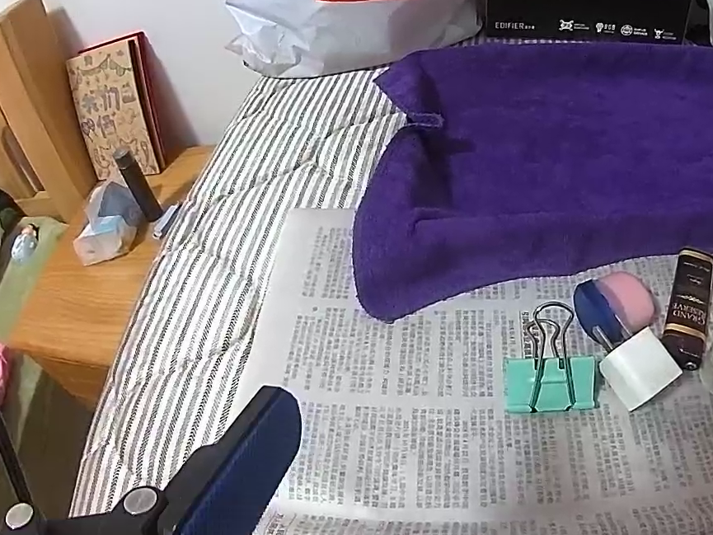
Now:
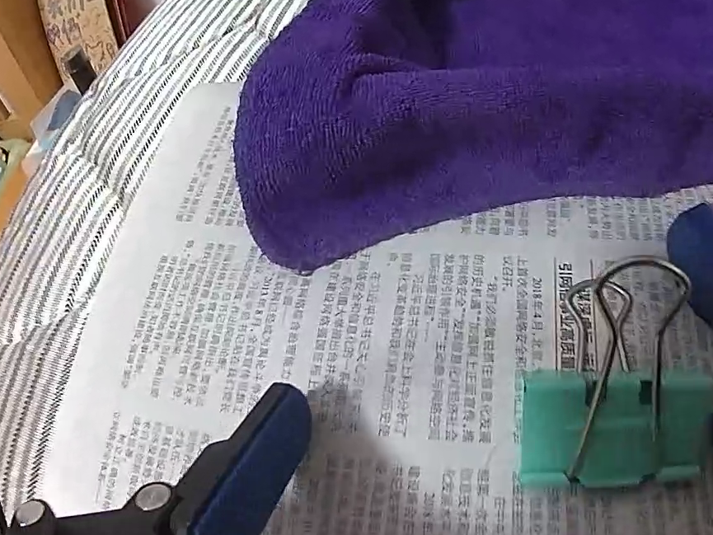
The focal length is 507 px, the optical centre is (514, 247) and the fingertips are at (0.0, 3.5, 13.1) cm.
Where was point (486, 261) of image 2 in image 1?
[484, 313]
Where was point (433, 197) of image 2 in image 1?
[456, 282]
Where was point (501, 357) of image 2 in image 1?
[495, 357]
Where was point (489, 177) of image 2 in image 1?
[483, 271]
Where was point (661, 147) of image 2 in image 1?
[571, 251]
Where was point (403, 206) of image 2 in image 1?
[440, 287]
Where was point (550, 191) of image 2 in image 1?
[515, 276]
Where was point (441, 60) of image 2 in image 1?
[449, 199]
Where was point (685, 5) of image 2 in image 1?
[604, 146]
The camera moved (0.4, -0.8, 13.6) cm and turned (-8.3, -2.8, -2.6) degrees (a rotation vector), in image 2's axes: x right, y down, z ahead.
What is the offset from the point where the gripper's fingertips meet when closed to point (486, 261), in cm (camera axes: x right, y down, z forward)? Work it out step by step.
In image 1: (484, 313)
Lens distortion: too large to triangulate
Depth by eye ≈ 13.8 cm
Right of the camera = (x - centre x) · depth / focal length = (486 - 514) · 13.8 / 507 = -0.8 cm
Down from the camera = (y - centre y) · depth / focal length = (261 - 247) · 13.8 / 507 = 0.4 cm
Offset = (right, down, depth) - fingertips = (-0.8, 0.4, 13.8) - (0.0, 3.5, 13.1) = (-0.8, -3.1, 0.7) cm
Would closing now pinch that exact spot? no
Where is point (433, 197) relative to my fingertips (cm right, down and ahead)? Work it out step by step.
In image 1: (456, 282)
Lens distortion: small
Corrected for the turn = (456, 282) rotated by (8.3, 2.8, 2.6) degrees = (481, 206)
Shift in x = 481 - 433 = 48 px
Pixels from centre = 481 - 514 = -33 px
Depth = (focal length · move right - pixels from centre · move ahead) / shift = (507 · 0.4 - (-33) · 13.6) / 48 = (202.8 - (-448.8)) / 48 = 651.6 / 48 = 13.6 cm
Right of the camera = (x - centre x) · depth / focal length = (433 - 514) · 13.6 / 507 = -2.2 cm
Down from the camera = (y - centre y) · depth / focal length = (197 - 247) · 13.6 / 507 = -1.3 cm
Offset = (right, down, depth) - fingertips = (-2.2, -1.3, 13.6) - (0.0, 3.5, 13.1) = (-2.2, -4.8, 0.5) cm
Would closing now pinch that exact spot? no
